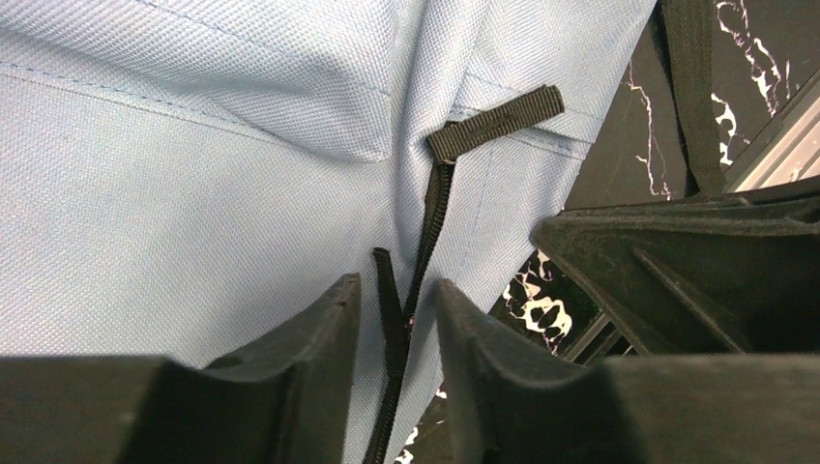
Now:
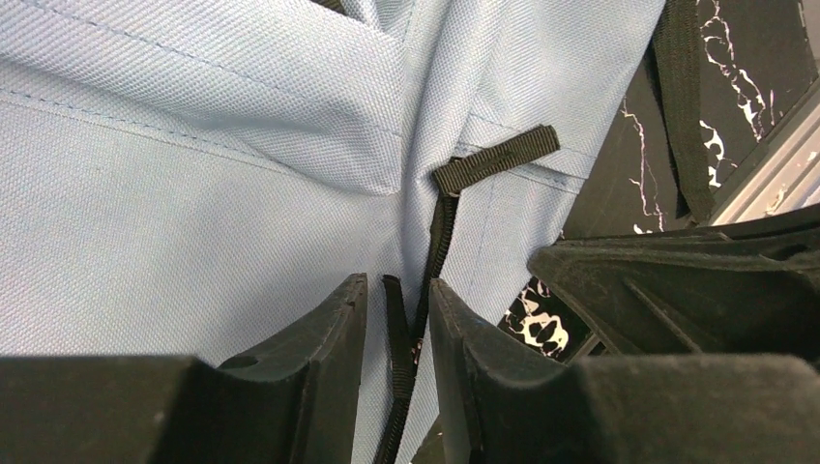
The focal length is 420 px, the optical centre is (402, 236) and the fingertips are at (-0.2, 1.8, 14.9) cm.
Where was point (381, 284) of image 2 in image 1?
[372, 257]
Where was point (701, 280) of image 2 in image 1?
[718, 249]
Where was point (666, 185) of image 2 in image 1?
[675, 162]
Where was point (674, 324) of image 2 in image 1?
[687, 297]
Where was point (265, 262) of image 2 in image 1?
[254, 246]
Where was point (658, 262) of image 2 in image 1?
[672, 230]
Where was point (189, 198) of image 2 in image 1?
[171, 171]
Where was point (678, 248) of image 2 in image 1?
[693, 215]
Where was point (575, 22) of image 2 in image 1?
out of view
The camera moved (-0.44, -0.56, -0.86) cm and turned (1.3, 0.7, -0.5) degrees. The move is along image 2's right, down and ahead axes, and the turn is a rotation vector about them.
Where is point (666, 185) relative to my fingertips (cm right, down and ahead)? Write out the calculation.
Same point in image 1: (675, 162)
Lens distortion: small, but the parallax is too slight for a reliable depth
Estimated depth ≈ 26.6 cm
Right of the camera ≈ 17.0 cm
Down from the camera ≈ -3.3 cm
Offset = (right, down, depth) − fingertips = (17.0, -3.3, 26.6) − (-0.2, 1.8, 14.9) = (17.2, -5.1, 11.7) cm
Between the fingers? no
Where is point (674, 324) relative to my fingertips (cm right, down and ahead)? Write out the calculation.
Same point in image 1: (687, 297)
Lens distortion: small, but the parallax is too slight for a reliable depth
Estimated depth ≈ 13.7 cm
Right of the camera = (x − centre x) × depth / focal length = (674 − 402) × 13.7 / 420 = 8.9 cm
Down from the camera = (y − centre y) × depth / focal length = (324 − 236) × 13.7 / 420 = 2.9 cm
Offset = (right, down, depth) − fingertips = (8.9, 2.9, 13.7) − (-0.2, 1.8, 14.9) = (9.1, 1.1, -1.2) cm
Between the fingers? no
